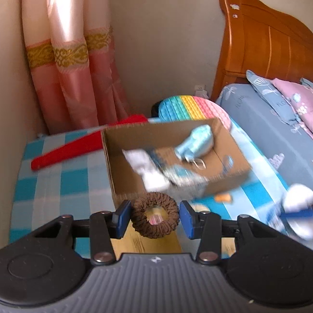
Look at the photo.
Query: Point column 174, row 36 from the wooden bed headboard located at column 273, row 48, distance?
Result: 70.1cm
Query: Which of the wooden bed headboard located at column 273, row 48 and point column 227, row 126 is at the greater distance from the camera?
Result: The wooden bed headboard located at column 273, row 48
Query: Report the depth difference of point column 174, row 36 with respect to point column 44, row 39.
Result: 56.5cm
